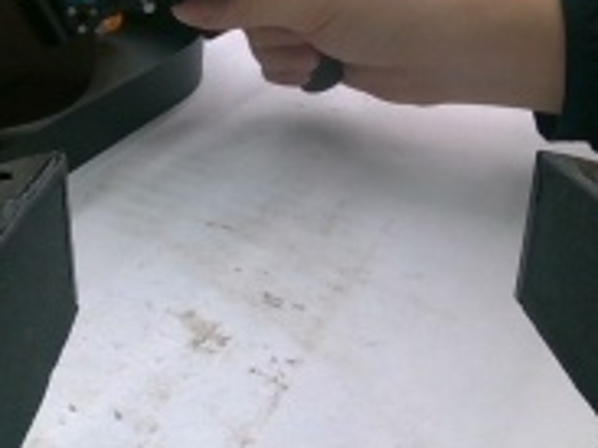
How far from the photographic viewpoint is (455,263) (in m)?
0.296

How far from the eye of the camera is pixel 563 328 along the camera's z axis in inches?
4.05

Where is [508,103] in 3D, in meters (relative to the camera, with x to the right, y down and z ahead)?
(0.098, -0.057, 0.342)

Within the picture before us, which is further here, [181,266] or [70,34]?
[70,34]

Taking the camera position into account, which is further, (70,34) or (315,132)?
(315,132)

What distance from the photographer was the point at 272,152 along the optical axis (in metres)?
0.352

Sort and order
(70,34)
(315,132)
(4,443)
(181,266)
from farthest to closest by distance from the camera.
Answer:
(315,132)
(70,34)
(181,266)
(4,443)

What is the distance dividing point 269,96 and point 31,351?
0.328 m

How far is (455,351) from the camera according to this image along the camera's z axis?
0.836 feet

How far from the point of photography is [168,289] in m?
0.262

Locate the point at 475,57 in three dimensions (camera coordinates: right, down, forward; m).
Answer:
(0.078, -0.075, 0.323)

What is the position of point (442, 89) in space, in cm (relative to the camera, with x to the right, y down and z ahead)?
(6.7, -6.4, 34.0)

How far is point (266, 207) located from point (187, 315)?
7.7cm

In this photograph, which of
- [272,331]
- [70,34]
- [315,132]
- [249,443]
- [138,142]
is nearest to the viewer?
[249,443]

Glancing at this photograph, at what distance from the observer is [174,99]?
14.87 inches

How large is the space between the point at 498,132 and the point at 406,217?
0.110 metres

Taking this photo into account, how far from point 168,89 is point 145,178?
0.222 feet

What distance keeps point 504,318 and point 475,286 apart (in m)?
0.019

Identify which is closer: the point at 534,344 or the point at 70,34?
the point at 534,344

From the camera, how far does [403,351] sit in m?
0.251

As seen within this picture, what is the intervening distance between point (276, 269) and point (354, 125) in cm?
13.5

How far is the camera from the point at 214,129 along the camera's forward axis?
36.5 cm

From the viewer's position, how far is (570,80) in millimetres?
324
